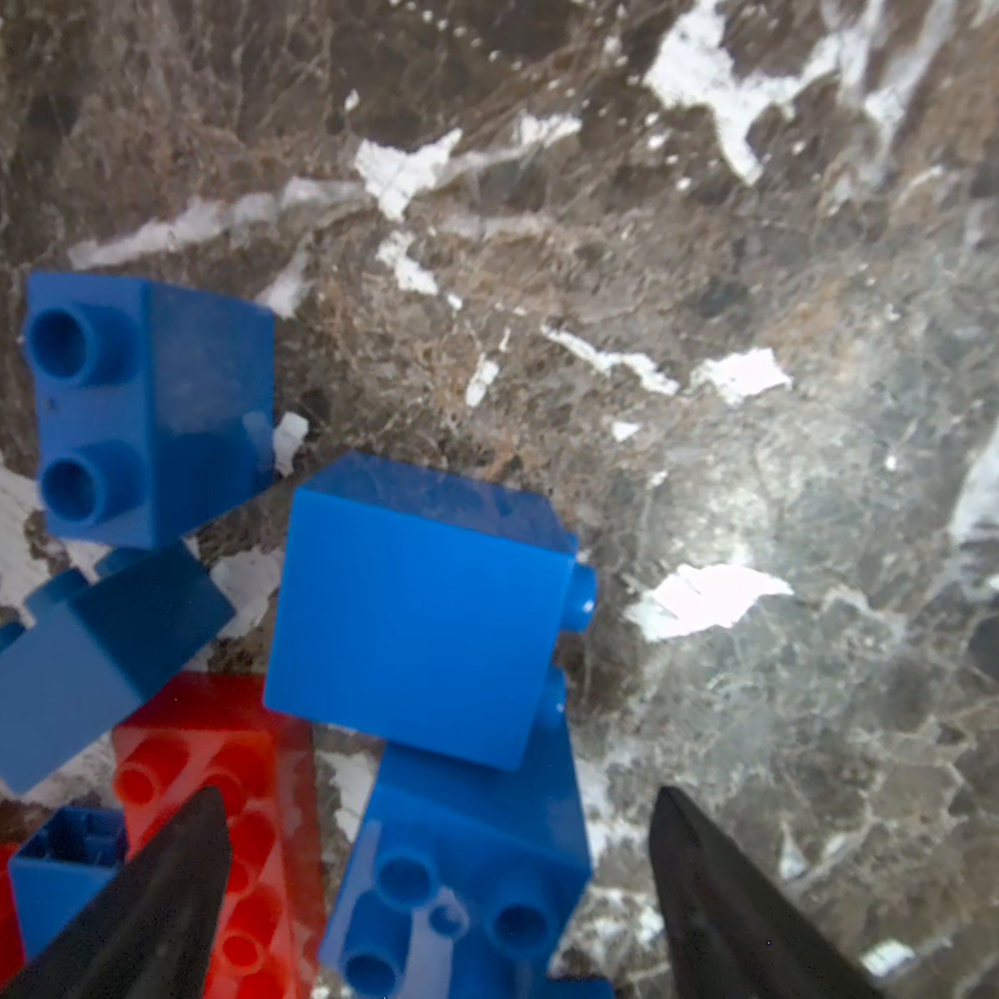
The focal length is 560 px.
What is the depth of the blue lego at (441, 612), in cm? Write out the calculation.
Real span ≈ 3.8 cm
Edge pixels: (283, 573), (555, 641)
Span in pixels = √((555 - 283)² + (641 - 573)²) = 280 px
Distance = focal length · real span / span in pixels = 560 · 3.8 / 280 = 7.6 cm
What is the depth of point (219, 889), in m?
0.090
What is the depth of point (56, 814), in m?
0.130
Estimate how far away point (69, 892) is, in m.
0.117
